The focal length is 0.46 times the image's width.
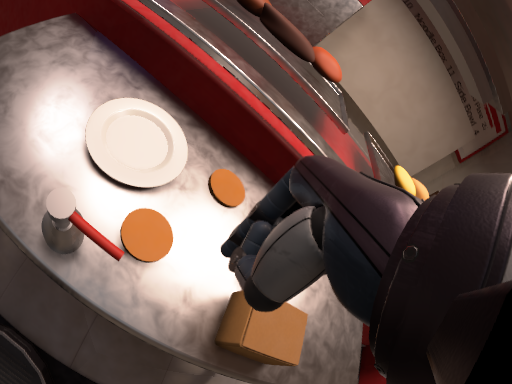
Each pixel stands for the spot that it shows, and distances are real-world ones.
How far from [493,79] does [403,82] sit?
1.245 meters

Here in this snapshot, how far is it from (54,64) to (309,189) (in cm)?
71.0

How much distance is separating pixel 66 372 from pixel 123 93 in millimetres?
1184

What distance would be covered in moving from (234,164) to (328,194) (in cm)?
63.0

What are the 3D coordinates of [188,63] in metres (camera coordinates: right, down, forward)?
(-0.209, -0.398, 0.641)

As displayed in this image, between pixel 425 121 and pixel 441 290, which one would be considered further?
pixel 425 121

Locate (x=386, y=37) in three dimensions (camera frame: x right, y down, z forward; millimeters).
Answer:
(1602, -1897, 2169)

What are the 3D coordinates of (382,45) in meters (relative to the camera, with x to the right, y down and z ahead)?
(1.567, -1.815, 2.255)

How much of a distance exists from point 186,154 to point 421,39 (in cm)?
321.1

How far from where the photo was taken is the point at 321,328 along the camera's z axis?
619 millimetres

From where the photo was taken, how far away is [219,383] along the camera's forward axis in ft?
3.471

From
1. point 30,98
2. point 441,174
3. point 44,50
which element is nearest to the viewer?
point 30,98

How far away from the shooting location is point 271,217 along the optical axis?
0.130 metres

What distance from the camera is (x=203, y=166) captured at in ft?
2.002

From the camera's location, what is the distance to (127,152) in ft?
1.529

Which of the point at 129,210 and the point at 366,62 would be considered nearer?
the point at 129,210

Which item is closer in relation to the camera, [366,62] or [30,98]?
[30,98]

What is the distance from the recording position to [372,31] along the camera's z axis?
2.182m

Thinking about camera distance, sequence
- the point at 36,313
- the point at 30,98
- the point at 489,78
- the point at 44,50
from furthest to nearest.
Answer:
the point at 489,78 → the point at 36,313 → the point at 44,50 → the point at 30,98

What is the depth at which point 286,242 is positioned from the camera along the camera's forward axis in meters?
0.078

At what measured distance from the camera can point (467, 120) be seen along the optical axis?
2392 mm

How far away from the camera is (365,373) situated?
178.1 centimetres

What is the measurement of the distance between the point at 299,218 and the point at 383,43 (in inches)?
127.44
